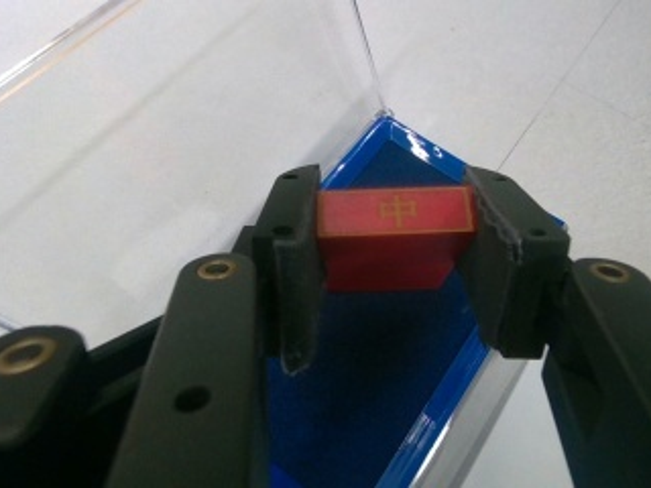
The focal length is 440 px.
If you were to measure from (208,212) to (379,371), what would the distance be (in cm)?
9.2

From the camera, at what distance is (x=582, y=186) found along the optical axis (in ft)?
0.590

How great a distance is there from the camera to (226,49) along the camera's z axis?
0.214m

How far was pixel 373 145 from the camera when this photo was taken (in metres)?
0.172

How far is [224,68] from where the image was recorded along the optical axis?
21.0cm

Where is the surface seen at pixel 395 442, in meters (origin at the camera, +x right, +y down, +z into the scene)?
(0.021, 0.060, 0.131)

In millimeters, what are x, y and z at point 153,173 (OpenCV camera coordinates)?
(-70, -29, 188)

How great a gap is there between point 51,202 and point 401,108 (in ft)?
0.495

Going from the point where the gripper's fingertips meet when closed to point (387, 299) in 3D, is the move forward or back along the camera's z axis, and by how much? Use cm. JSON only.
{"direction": "forward", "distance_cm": 4.3}

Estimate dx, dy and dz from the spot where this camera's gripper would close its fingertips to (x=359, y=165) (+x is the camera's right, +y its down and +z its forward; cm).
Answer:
(0.0, -2.6, 6.3)

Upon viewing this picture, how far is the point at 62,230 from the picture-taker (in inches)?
7.04

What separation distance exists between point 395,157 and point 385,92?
4.7cm

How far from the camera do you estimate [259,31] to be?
0.219m

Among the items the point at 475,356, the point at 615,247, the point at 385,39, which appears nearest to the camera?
the point at 475,356

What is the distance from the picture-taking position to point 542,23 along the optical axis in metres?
0.219

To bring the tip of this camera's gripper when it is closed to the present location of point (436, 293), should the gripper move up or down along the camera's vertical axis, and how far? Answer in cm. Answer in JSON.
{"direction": "down", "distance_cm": 2.2}

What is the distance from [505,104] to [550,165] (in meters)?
0.036

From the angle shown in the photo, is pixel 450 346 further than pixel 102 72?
No

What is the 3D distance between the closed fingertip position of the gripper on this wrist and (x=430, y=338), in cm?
5.5

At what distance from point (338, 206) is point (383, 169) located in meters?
0.093

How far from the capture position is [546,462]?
13.8 centimetres

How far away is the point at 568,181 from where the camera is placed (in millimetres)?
181

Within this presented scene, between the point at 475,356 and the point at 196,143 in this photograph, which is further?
the point at 196,143

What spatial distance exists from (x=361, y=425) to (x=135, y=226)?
0.376ft

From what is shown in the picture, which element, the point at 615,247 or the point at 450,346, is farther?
the point at 615,247

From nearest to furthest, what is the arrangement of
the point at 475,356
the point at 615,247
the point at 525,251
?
the point at 525,251, the point at 475,356, the point at 615,247

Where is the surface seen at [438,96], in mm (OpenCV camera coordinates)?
(52, -68, 201)
